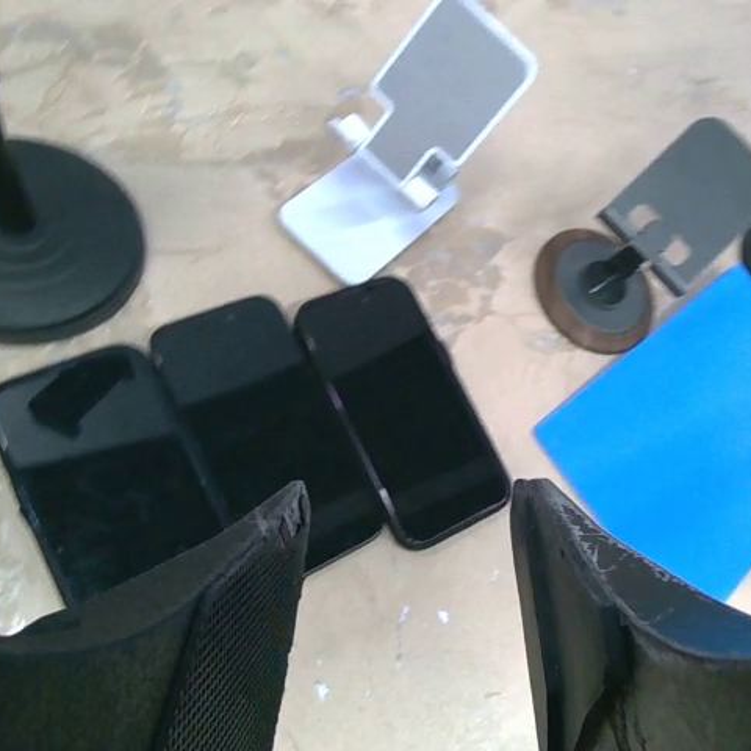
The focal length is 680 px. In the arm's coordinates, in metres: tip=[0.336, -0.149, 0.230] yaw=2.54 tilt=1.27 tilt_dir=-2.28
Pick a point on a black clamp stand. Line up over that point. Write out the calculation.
Black clamp stand: pixel (13, 238)
Where the gripper would land: (292, 597)
Error right in the picture ≈ -0.152 m
Error up in the picture ≈ 0.155 m
Picture right, in the arm's axes = (cos(yaw), sin(yaw)) = (cos(2.54), sin(2.54)) = (-0.824, 0.566)
Picture up, in the arm's axes = (-sin(yaw), cos(yaw)) = (-0.566, -0.824)
Move = error right × picture right + error up × picture up = -0.152 × (-0.824, 0.566) + 0.155 × (-0.566, -0.824) = (0.038, -0.214) m
Target = tip + move = (0.336, -0.149) + (0.038, -0.214) = (0.374, -0.363) m
Length of the move = √(0.038² + (-0.214)²) = 0.217 m
Lined up to begin with (within 0.02 m)? 0.217 ≥ 0.02, so no
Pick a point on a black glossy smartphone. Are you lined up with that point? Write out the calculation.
Black glossy smartphone: pixel (119, 509)
Where the gripper would land: (292, 597)
Error right in the picture ≈ -0.084 m
Error up in the picture ≈ 0.034 m
Picture right, in the arm's axes = (cos(yaw), sin(yaw)) = (cos(2.54), sin(2.54)) = (-0.824, 0.566)
Picture up, in the arm's axes = (-sin(yaw), cos(yaw)) = (-0.566, -0.824)
Move = error right × picture right + error up × picture up = -0.084 × (-0.824, 0.566) + 0.034 × (-0.566, -0.824) = (0.050, -0.076) m
Target = tip + move = (0.336, -0.149) + (0.050, -0.076) = (0.386, -0.225) m
Length of the move = √(0.050² + (-0.076)²) = 0.091 m
Lined up (within 0.02 m)? 0.091 ≥ 0.02, so no
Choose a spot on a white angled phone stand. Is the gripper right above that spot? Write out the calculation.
White angled phone stand: pixel (451, 82)
Where the gripper would land: (292, 597)
Error right in the picture ≈ 0.040 m
Error up in the picture ≈ 0.249 m
Picture right, in the arm's axes = (cos(yaw), sin(yaw)) = (cos(2.54), sin(2.54)) = (-0.824, 0.566)
Picture up, in the arm's axes = (-sin(yaw), cos(yaw)) = (-0.566, -0.824)
Move = error right × picture right + error up × picture up = 0.040 × (-0.824, 0.566) + 0.249 × (-0.566, -0.824) = (-0.174, -0.183) m
Target = tip + move = (0.336, -0.149) + (-0.174, -0.183) = (0.162, -0.332) m
Length of the move = √((-0.174)² + (-0.183)²) = 0.253 m
Lined up (within 0.02 m)? 0.253 ≥ 0.02, so no
